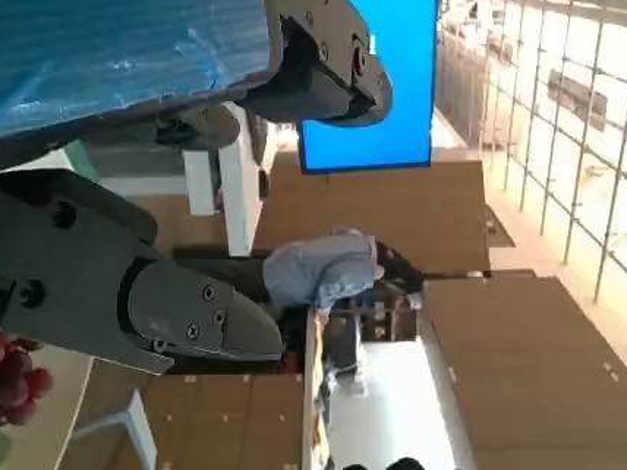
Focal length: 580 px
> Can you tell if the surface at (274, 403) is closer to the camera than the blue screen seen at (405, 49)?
No.
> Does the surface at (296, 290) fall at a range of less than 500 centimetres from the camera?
Yes.
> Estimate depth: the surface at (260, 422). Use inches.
101.2 inches.
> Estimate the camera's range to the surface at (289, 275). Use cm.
331.4 centimetres.
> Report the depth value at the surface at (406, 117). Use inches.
59.2 inches.
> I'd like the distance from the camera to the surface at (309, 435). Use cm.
248.7 centimetres.
